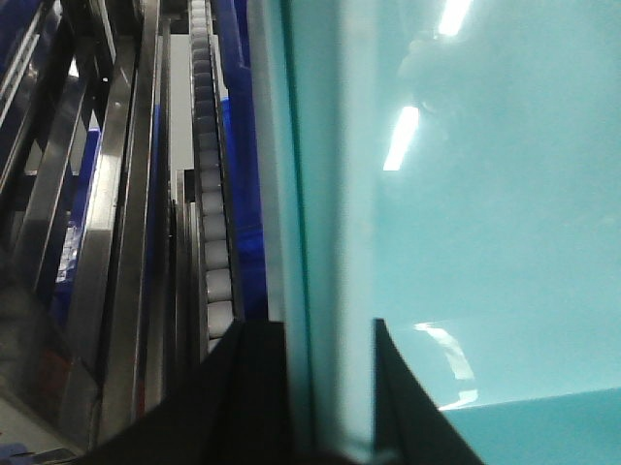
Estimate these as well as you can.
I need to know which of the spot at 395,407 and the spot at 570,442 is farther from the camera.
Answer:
spot at 570,442
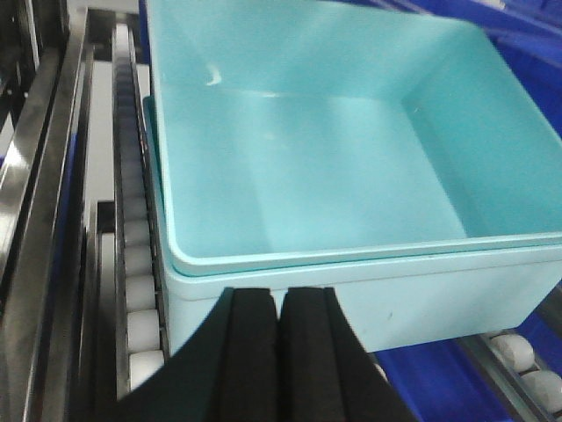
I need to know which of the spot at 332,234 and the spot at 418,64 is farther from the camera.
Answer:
spot at 418,64
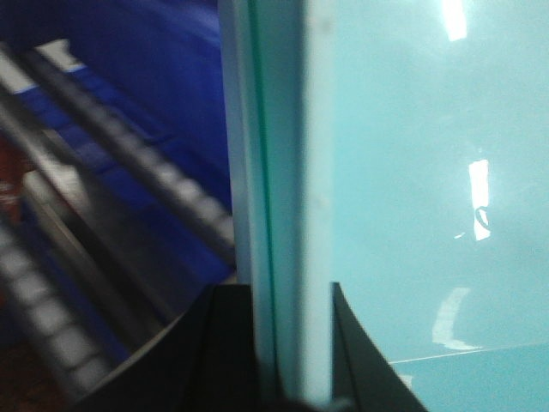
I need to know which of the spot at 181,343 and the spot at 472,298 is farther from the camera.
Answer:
spot at 472,298
